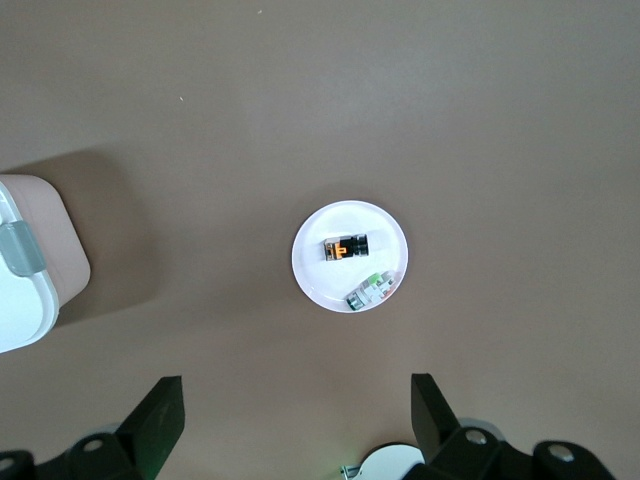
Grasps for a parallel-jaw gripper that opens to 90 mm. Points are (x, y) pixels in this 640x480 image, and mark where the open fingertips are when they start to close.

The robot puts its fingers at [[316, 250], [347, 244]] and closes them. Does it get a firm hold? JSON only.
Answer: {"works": false, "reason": "finger_hits_object"}

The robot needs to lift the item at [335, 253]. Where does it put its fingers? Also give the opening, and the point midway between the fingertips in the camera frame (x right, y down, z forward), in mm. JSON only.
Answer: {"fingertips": [[343, 229], [348, 259]], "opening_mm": 50, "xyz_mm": [37, 5, 619]}

